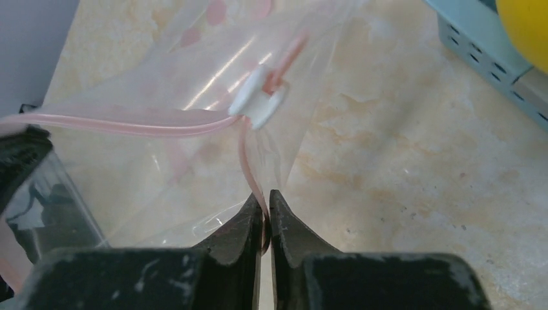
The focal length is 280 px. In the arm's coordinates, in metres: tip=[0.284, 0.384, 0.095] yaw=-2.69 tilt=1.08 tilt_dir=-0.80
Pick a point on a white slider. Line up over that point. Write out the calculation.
White slider: pixel (256, 104)
Going straight down, the gripper lands at: (319, 194)
Offset right in the image: about -0.059 m
Offset up in the image: about 0.081 m
Image right, in the arm's axes = (cos(yaw), sin(yaw)) = (cos(-2.69), sin(-2.69)) = (-0.900, -0.436)
Image up, in the arm's axes = (-sin(yaw), cos(yaw)) = (0.436, -0.900)
Move = offset right * image right + offset up * image up = -0.059 * (-0.900, -0.436) + 0.081 * (0.436, -0.900) = (0.088, -0.047) m
Target = tip + move = (0.284, 0.384) + (0.088, -0.047) = (0.372, 0.337) m
Distance to move = sqrt(0.088^2 + (-0.047)^2) = 0.100 m
Lined up before the move (within 0.02 m)? 0.100 >= 0.02, so no
